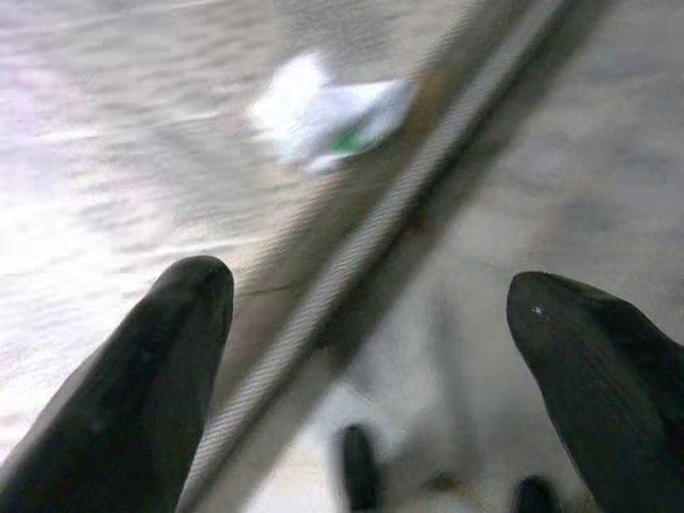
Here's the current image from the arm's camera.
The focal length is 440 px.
Q: What's the camera depth reading for the spot at [593, 307]?
A: 7.6 cm
Q: Looking at this photo, what's the depth of the spot at [281, 175]?
A: 32.1 cm
Q: Is the spot at [414, 395] more remote from the camera than the spot at [486, 61]? (Y/N)
A: Y
Q: What is the distance between the spot at [486, 61] and the spot at [281, 175], measured point to point?
A: 20.6 cm
Q: From where this photo was taken, how far away is the spot at [540, 186]?
A: 85.4 cm
Q: Range to the spot at [421, 309]?
A: 77.4 cm
